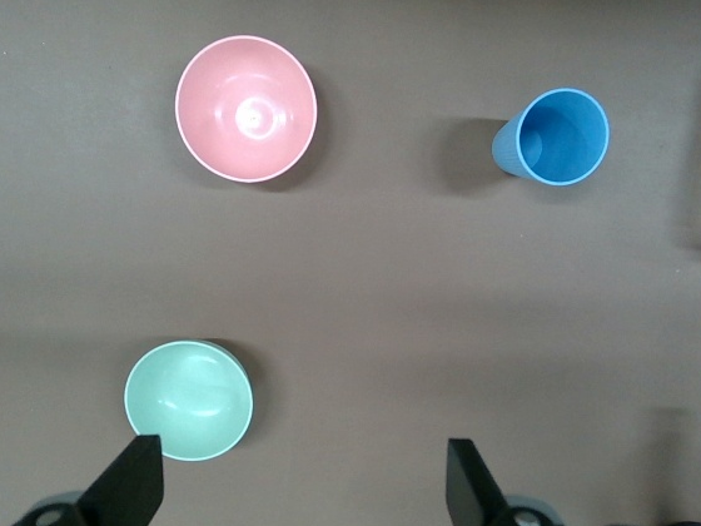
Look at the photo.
If I'm looking through this camera, how far away is the point at x=284, y=511? Report lengths in cm.
Answer:
58.3 centimetres or so.
The point at x=417, y=73 is how far from the camera? Report lengths in cm.
Answer:
Around 51.7 centimetres.
What depth does the camera see the point at x=203, y=98 at? Report lengths in cm.
Answer:
The depth is 48.2 centimetres.
I'm trying to figure out if the point at x=303, y=517 or the point at x=58, y=24 is closer to the camera. Which?
Answer:
The point at x=58, y=24 is closest.
Could you work out the distance between the point at x=58, y=24 and the point at x=274, y=145? Report lengths in cm.
Answer:
approx 25.7 centimetres
Tell me the distance between the point at x=303, y=517 and the point at x=284, y=511. Report lengths in cm.
Answer:
Roughly 2.4 centimetres in a straight line.
Along the viewing direction, how far away is the point at x=274, y=145? Report lengths in cm.
Answer:
Approximately 50.7 centimetres.
